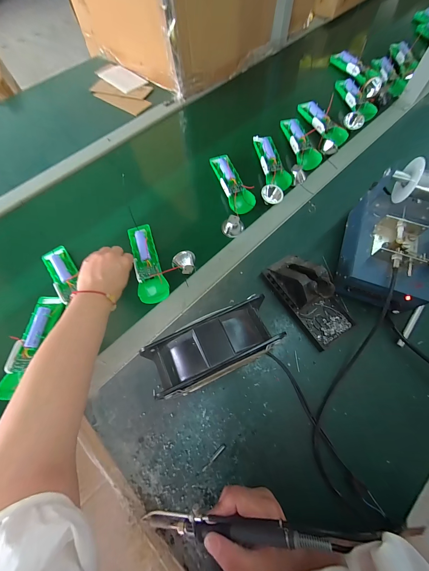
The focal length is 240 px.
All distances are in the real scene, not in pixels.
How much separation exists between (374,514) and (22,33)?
2808mm

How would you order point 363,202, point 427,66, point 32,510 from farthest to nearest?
point 427,66
point 363,202
point 32,510

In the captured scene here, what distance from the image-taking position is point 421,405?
32.9 centimetres

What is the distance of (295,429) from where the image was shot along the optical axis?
327 mm

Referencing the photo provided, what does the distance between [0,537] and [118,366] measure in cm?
22.9

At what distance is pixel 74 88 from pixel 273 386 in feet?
2.981

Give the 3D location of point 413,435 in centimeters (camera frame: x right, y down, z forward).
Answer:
(26.8, 20.2, 32.0)

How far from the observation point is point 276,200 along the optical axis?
463 mm

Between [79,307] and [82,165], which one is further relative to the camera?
[82,165]

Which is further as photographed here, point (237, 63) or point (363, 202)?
point (237, 63)

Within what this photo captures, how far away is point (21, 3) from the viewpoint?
1.575 metres

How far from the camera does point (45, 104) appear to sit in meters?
0.651

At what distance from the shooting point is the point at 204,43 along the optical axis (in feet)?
1.730

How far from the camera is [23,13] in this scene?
5.183 feet

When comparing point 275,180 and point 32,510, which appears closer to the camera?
point 32,510

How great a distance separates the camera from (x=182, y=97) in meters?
0.584

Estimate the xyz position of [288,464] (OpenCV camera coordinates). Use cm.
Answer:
(9.6, 23.3, 31.0)

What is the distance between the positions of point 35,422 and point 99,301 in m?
0.157

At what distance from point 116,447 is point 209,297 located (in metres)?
0.250

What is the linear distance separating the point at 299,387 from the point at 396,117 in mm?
551

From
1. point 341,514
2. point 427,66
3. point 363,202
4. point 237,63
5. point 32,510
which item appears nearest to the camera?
point 32,510

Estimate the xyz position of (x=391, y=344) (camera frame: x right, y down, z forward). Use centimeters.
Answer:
(27.2, 9.0, 36.6)

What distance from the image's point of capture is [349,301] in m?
0.397
